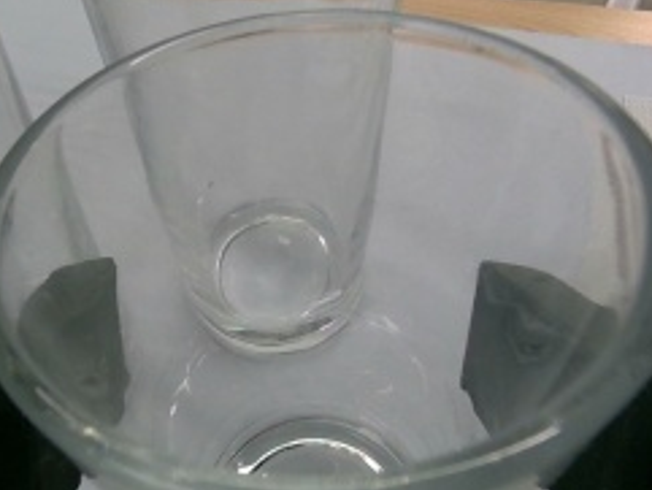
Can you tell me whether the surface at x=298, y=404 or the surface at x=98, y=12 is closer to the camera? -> the surface at x=98, y=12
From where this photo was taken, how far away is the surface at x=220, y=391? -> ~6.0 inches
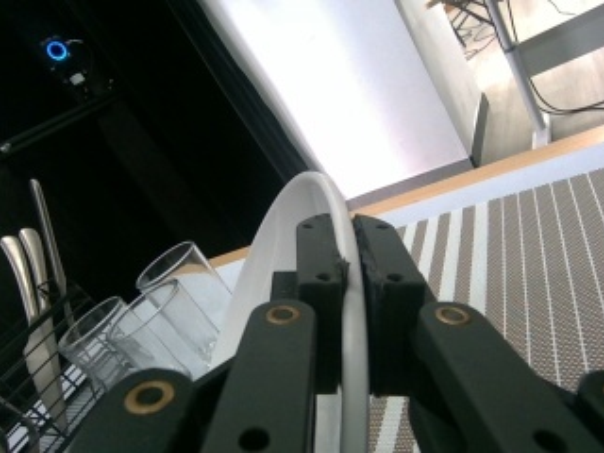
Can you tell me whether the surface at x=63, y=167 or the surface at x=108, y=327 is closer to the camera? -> the surface at x=108, y=327
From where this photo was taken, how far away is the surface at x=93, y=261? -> ~53.8 inches
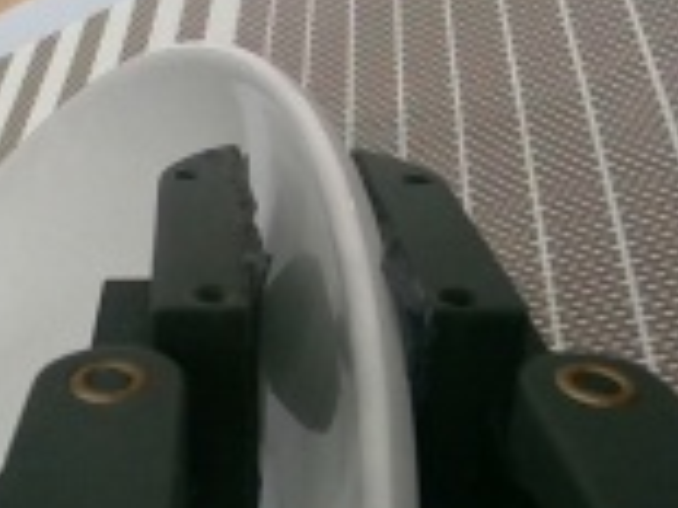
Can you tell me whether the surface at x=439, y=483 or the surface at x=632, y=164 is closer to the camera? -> the surface at x=439, y=483
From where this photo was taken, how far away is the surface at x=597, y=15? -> ~8.1 inches
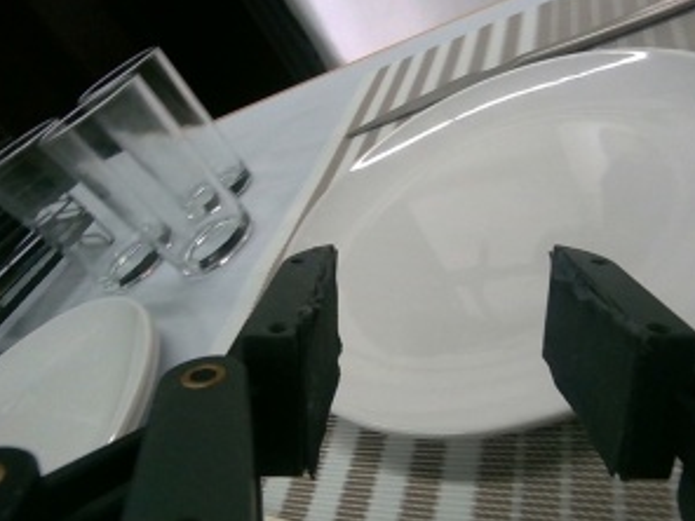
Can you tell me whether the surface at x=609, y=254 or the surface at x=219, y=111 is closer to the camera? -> the surface at x=609, y=254
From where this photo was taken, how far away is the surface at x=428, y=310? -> ~7.6 inches
